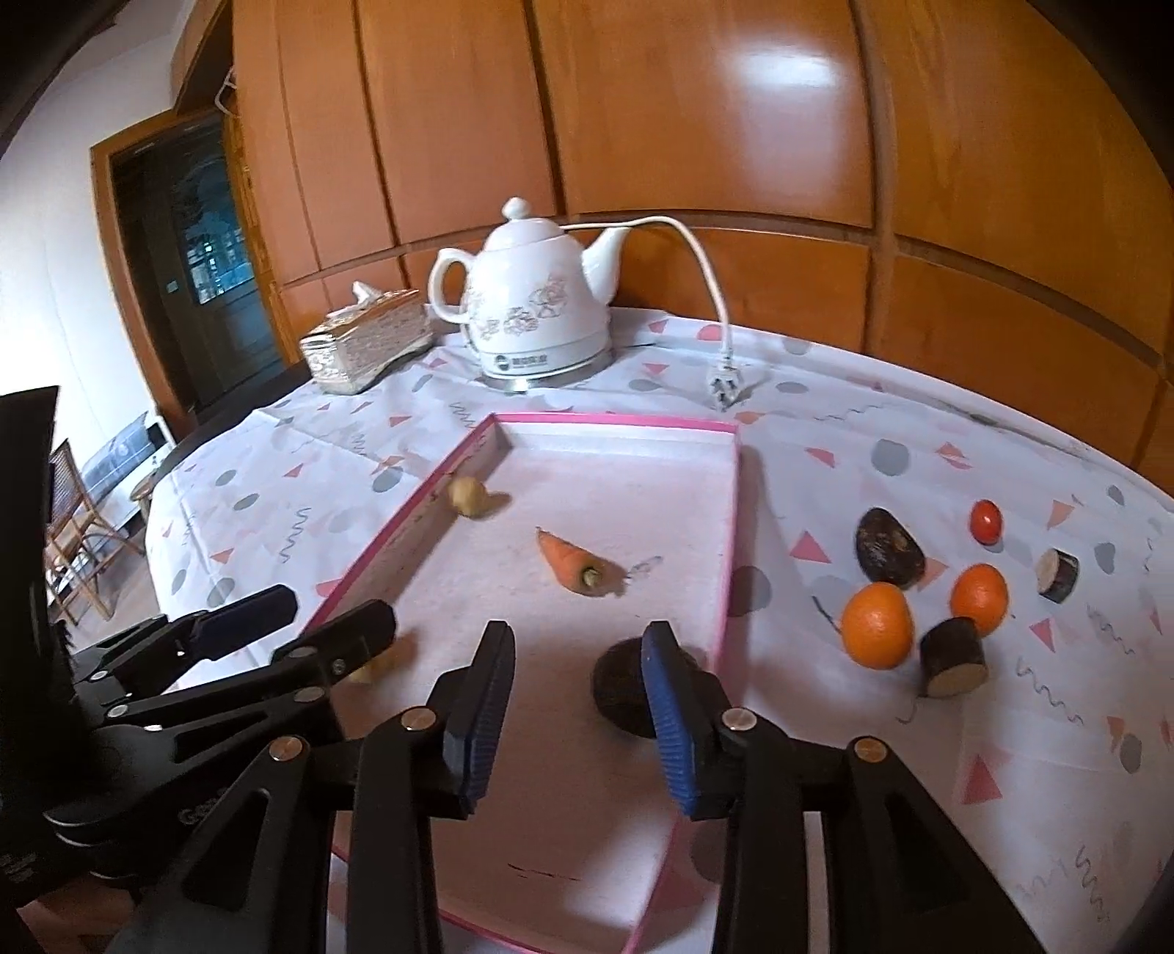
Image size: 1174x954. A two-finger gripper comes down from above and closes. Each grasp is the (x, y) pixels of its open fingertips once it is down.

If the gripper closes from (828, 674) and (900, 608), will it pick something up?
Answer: Yes

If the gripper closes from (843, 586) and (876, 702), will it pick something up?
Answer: Yes

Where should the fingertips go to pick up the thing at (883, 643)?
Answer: [[853, 576], [893, 712]]

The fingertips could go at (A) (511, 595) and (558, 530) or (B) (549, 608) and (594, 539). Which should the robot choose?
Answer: B

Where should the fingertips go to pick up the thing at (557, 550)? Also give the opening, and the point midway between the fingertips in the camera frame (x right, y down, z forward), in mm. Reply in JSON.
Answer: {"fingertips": [[534, 588], [583, 542]], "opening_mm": 41, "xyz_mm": [-9, 28, 245]}

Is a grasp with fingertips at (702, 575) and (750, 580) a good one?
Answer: Yes

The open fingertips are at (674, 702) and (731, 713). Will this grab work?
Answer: No

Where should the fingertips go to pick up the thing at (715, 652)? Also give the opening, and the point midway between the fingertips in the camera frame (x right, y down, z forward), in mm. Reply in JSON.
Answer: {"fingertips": [[701, 576], [751, 582]], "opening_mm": 26, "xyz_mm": [75, 33, 216]}

